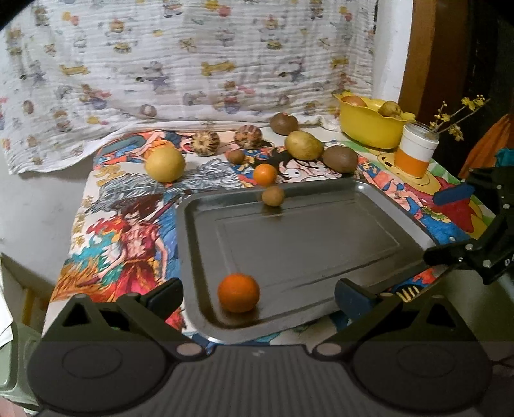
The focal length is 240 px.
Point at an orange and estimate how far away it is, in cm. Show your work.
Pixel: (238, 293)
Edge pixels: (217, 295), (259, 291)
Size in the image = √((259 - 217)² + (295 - 291)²) = 42 px
True size ≈ 3.5 cm
Depth = focal length × true size / size in the image = 240 × 3.5 / 42 = 20.0 cm
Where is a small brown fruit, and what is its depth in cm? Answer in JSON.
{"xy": [273, 196], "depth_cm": 30.6}
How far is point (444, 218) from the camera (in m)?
0.287
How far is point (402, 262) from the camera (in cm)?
24.8
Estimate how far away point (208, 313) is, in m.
0.187
